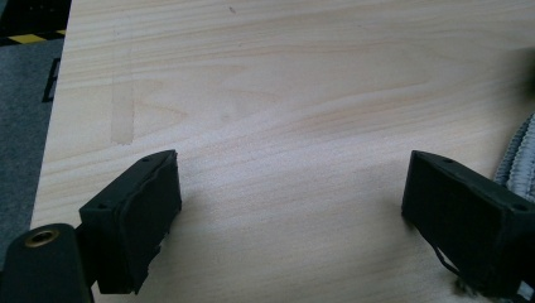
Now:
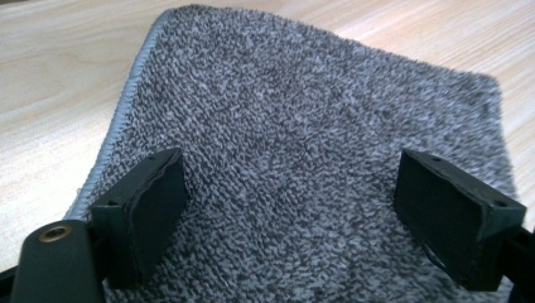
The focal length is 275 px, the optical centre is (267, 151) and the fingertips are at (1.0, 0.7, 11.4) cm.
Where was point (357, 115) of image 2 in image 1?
out of view
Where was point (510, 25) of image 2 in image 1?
out of view
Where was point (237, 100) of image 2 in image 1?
out of view
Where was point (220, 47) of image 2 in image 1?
out of view
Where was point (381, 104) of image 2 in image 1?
out of view
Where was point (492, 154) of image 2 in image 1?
out of view
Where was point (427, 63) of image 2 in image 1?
out of view
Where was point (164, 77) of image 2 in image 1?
out of view
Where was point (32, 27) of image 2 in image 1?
[381, 15]
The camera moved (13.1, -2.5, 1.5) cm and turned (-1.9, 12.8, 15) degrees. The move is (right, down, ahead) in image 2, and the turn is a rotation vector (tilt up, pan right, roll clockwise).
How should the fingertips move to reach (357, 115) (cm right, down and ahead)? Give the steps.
Match in image 1: out of view, so can't triangulate
Depth ≈ 11.0 cm
Right of the camera = (x − centre x) × depth ÷ focal length = (357 − 267) × 11.0 ÷ 275 = 3.6 cm
Down from the camera = (y − centre y) × depth ÷ focal length = (115 − 151) × 11.0 ÷ 275 = -1.4 cm
Offset = (right, down, depth) − fingertips = (3.6, -1.4, 11.0) − (1.0, 0.7, 11.4) = (2.6, -2.1, -0.4) cm
Would closing now pinch that exact spot? no
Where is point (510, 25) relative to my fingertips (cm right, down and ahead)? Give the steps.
Match in image 1: out of view, so can't triangulate
Depth ≈ 17.0 cm
Right of the camera ≈ 15.2 cm
Down from the camera ≈ -7.8 cm
Offset = (right, down, depth) − fingertips = (15.2, -7.8, 17.0) − (1.0, 0.7, 11.4) = (14.2, -8.5, 5.6) cm
Would closing now pinch that exact spot? no
